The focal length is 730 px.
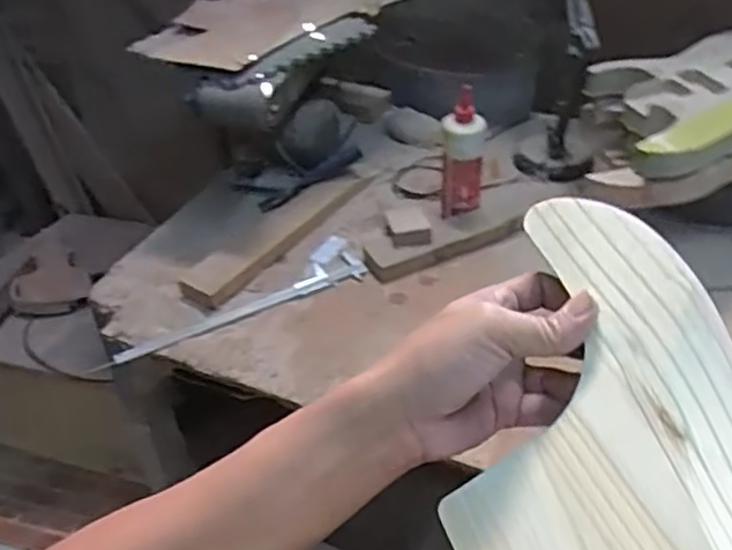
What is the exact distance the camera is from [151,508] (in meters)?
0.378

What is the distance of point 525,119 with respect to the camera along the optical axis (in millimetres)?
1534

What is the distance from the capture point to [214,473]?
0.384 metres

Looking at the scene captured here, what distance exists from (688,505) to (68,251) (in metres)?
1.690

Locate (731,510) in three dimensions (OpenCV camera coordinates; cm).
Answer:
(16.2, 10.4, 32.3)

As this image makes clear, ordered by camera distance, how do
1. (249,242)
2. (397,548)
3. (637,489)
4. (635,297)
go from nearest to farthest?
(637,489)
(635,297)
(249,242)
(397,548)

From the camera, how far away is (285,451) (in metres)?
0.372

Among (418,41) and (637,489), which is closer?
(637,489)

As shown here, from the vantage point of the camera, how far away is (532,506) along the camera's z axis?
36.0 cm

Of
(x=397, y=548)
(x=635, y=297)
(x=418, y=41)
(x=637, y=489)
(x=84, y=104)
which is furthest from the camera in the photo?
(x=84, y=104)

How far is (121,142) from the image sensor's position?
192.1 centimetres

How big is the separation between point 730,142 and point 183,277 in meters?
0.798

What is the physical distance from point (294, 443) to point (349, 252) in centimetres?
82.2

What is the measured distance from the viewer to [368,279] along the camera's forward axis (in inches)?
44.37

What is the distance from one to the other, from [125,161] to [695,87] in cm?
145.5

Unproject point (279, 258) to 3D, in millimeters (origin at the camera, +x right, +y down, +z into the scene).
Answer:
(-140, -27, 1185)

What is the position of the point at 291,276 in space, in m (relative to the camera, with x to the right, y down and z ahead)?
(-0.119, 0.003, 1.163)

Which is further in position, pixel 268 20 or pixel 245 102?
pixel 268 20

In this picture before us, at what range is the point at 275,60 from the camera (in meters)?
1.117

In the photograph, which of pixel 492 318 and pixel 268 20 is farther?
pixel 268 20

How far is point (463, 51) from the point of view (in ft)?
5.121

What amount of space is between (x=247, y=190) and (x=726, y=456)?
1.082 meters

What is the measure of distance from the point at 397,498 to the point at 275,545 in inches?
40.98
